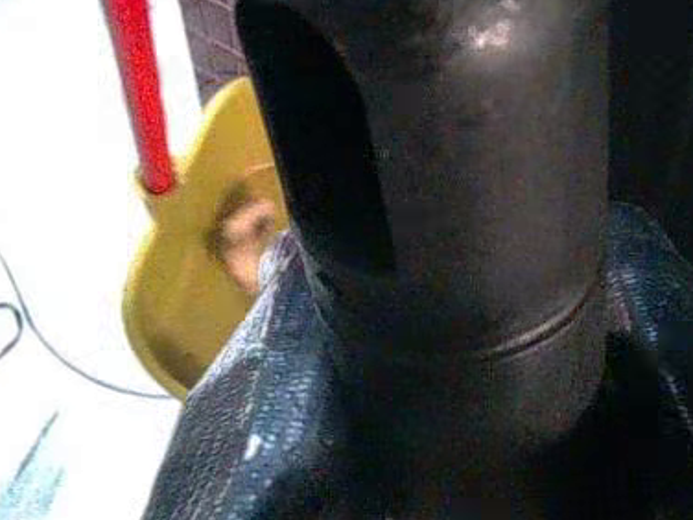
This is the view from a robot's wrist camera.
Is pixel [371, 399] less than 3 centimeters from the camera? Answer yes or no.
no
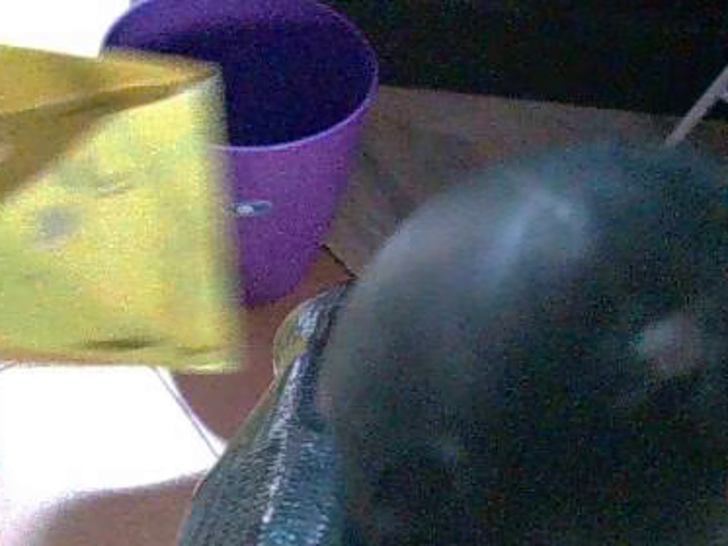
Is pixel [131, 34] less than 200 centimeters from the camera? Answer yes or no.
yes
